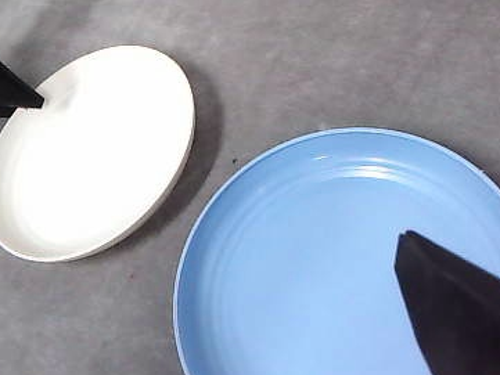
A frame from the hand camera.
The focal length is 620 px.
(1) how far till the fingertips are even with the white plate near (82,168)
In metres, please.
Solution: Approx. 0.354 m.
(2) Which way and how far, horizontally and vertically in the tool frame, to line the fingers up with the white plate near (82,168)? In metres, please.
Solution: Left: 0.069 m / down: 0.163 m.
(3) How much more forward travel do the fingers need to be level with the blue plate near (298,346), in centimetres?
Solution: Approx. 17.5 cm.
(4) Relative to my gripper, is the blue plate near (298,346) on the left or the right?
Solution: Right.
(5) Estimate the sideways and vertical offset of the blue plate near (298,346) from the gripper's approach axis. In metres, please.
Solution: Right: 0.074 m / down: 0.183 m.
